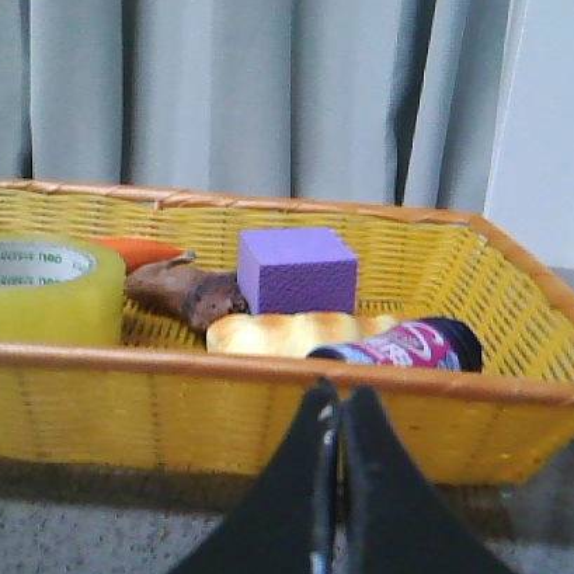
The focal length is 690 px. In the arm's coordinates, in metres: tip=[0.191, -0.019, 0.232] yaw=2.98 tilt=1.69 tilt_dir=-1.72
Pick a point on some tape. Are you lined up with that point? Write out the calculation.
Tape: at (42, 288)
Spot straight below the gripper: below the image
Gap right in the image: about -0.139 m
Gap up in the image: about 0.209 m
Image right, in the arm's axes = (cos(yaw), sin(yaw)) = (cos(2.98), sin(2.98)) = (-0.987, 0.161)
Image up, in the arm's axes = (-sin(yaw), cos(yaw)) = (-0.161, -0.987)
Move = gap right * image right + gap up * image up = -0.139 * (-0.987, 0.161) + 0.209 * (-0.161, -0.987) = (0.104, -0.229) m
Target = tip + move = (0.191, -0.019) + (0.104, -0.229) = (0.295, -0.248) m
Distance to move = sqrt(0.104^2 + (-0.229)^2) = 0.252 m
Lined up (within 0.02 m)? 0.252 >= 0.02, so no
